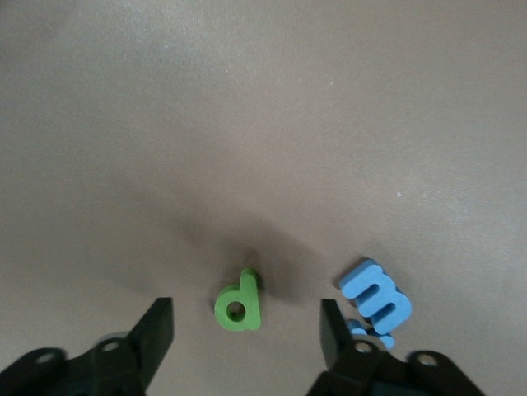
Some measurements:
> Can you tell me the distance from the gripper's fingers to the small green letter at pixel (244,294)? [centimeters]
About 1.4 cm.
